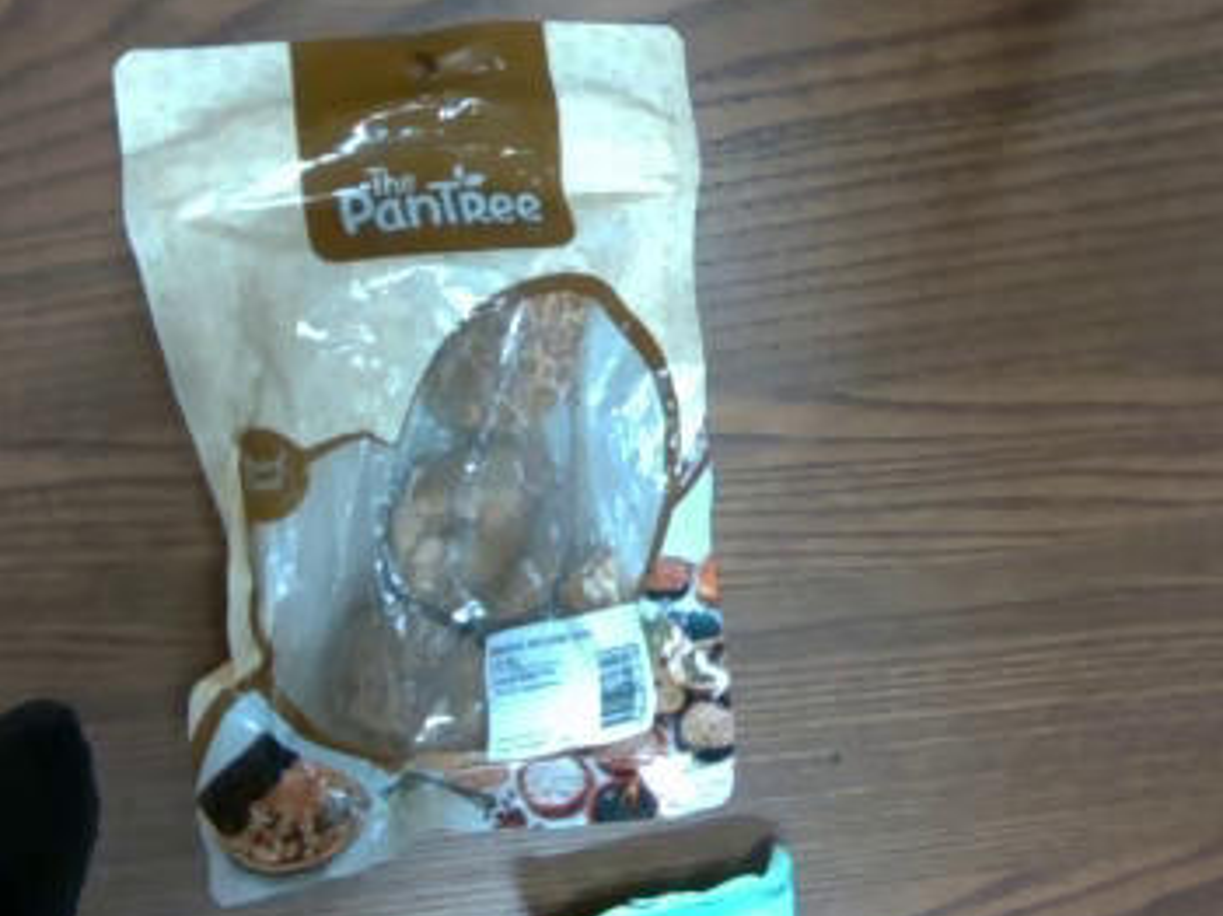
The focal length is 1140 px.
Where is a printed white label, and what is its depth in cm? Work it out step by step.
Location: (571, 666)
Endpoints: (486, 699), (647, 667)
Apparent span = √((647 - 486)² + (699 - 667)²) = 164 px
True span ≈ 4.6 cm
Distance = focal length · true span / apparent span = 1140 · 4.6 / 164 = 32.0 cm
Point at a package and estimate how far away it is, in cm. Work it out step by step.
Location: (414, 194)
Endpoints: (399, 39), (465, 827)
Apparent span = √((465 - 399)² + (827 - 39)²) = 791 px
True span ≈ 21.6 cm
Distance = focal length · true span / apparent span = 1140 · 21.6 / 791 = 31.1 cm
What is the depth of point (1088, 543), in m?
0.371
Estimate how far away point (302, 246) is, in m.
0.285
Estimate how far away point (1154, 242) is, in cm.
37.2
